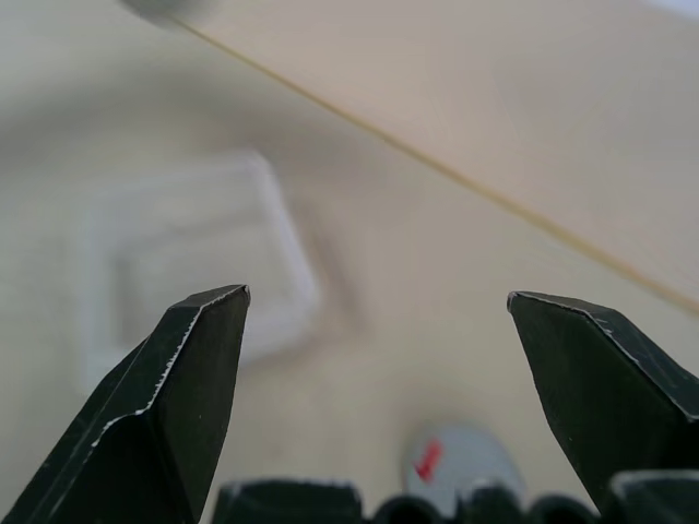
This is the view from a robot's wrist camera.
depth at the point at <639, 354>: 0.066 m.
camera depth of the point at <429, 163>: 0.313 m.
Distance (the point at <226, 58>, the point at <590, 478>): 0.402 m.
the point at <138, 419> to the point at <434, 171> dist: 0.280 m.
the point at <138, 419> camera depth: 0.058 m.
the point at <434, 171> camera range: 0.308 m.
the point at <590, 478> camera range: 0.074 m.
